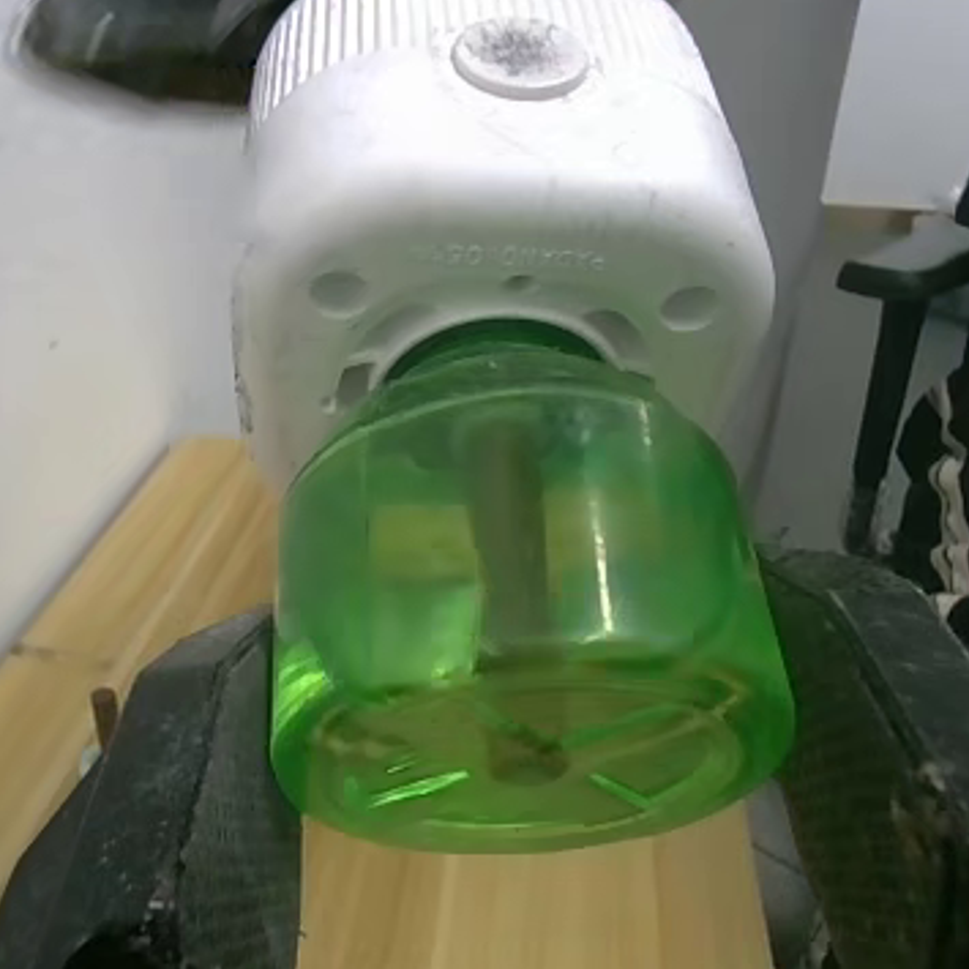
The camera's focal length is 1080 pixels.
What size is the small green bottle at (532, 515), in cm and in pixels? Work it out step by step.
True size ≈ 4.9 cm
Endpoints: (532, 326), (532, 850)
Size in pixels = 850 - 326 = 524 px
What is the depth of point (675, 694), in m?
0.079
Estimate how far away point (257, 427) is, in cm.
11.0
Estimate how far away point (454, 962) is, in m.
0.318
